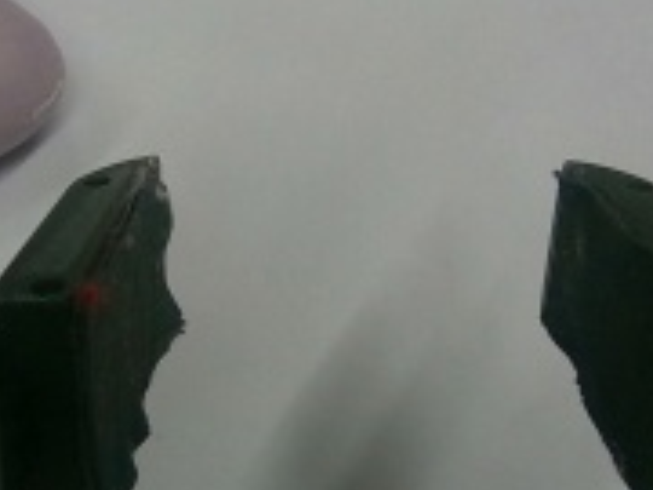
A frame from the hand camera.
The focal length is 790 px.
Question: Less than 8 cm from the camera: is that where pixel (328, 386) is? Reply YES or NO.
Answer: NO.

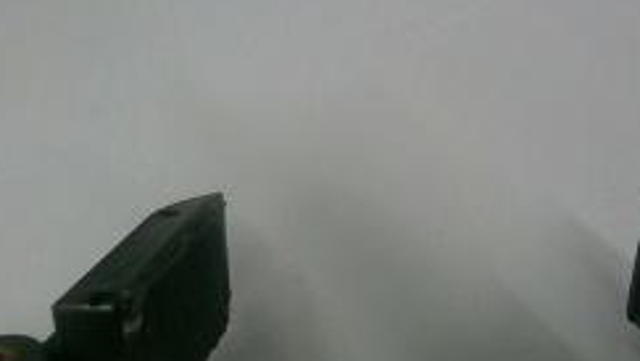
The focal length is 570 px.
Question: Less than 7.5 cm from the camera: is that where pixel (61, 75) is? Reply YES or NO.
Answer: NO.

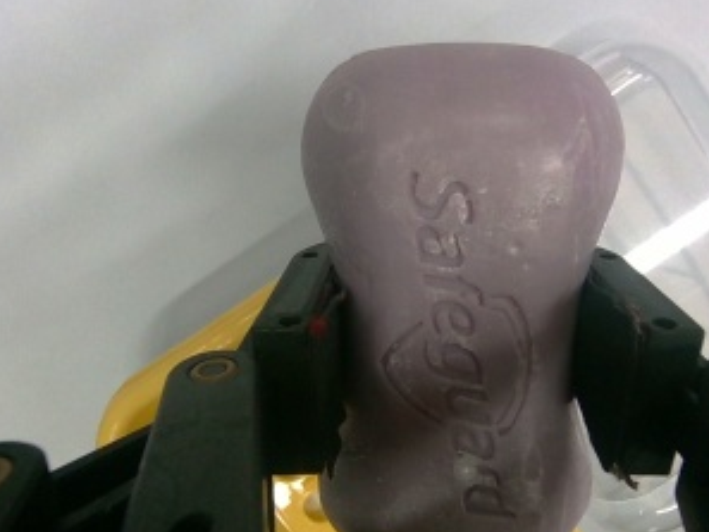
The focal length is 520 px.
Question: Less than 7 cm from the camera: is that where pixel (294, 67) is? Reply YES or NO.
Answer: NO.

